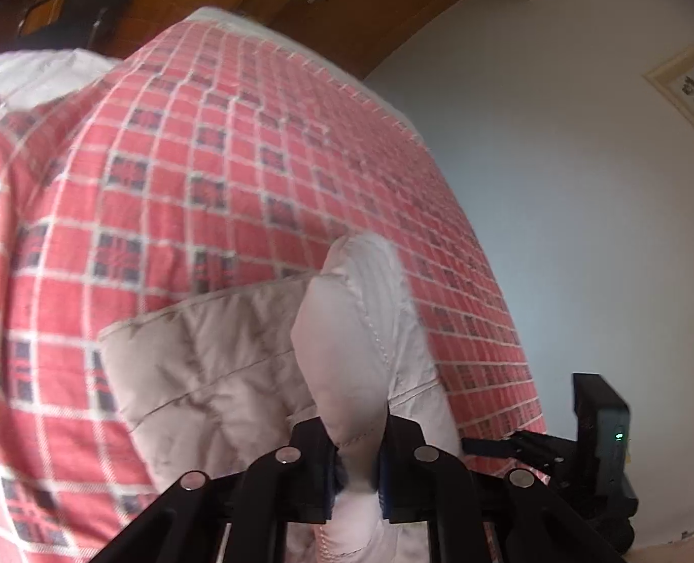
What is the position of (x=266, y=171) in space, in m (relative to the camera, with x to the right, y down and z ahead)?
(-0.103, -0.142, 0.372)

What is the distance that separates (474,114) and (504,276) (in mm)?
959

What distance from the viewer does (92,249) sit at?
184 millimetres

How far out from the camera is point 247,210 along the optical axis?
319mm

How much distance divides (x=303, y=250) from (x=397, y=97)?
2166 mm

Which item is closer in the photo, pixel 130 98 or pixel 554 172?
pixel 130 98

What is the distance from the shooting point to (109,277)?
188mm

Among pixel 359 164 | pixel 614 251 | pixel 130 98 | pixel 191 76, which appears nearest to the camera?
pixel 130 98

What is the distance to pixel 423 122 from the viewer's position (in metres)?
1.766

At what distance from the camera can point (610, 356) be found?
840 mm

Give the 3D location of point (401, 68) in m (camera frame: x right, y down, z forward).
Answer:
(0.414, -1.716, 2.029)

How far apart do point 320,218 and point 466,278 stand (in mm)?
411

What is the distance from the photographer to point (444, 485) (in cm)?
5.9

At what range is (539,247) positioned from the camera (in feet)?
3.756

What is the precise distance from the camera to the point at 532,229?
117.8cm

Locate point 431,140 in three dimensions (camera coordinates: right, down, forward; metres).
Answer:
(0.499, -0.861, 1.698)

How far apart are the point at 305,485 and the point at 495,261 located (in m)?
1.422

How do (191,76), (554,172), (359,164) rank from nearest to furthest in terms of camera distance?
(191,76) → (359,164) → (554,172)

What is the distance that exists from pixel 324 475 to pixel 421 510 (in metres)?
0.026

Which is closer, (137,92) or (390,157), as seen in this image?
(137,92)

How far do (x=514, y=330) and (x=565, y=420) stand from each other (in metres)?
0.574

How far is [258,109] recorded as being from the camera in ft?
1.437
